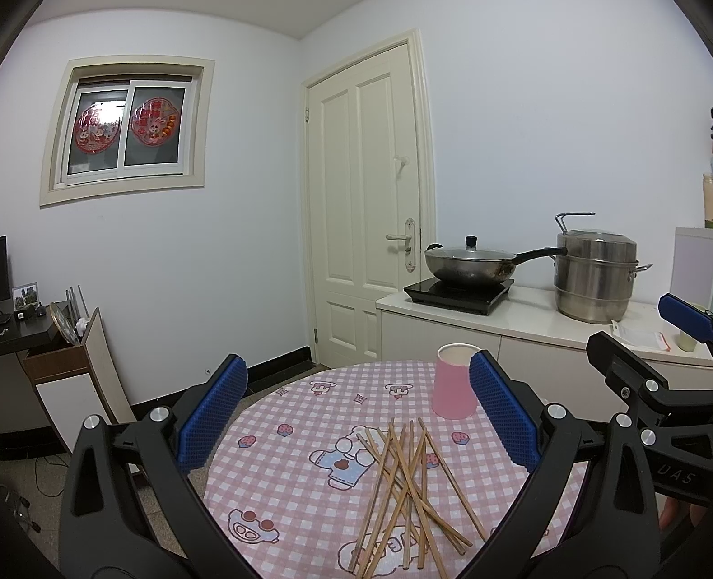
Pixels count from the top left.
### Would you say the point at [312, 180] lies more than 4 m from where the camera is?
no

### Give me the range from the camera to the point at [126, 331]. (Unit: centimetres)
109.7 cm from the camera.

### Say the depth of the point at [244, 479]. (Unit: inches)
Estimated at 11.2 in.

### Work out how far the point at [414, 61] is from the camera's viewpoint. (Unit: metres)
The camera is 1.001 m from the point at [414, 61].

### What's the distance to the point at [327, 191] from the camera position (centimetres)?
Around 158.5 cm.

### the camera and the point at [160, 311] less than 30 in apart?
no

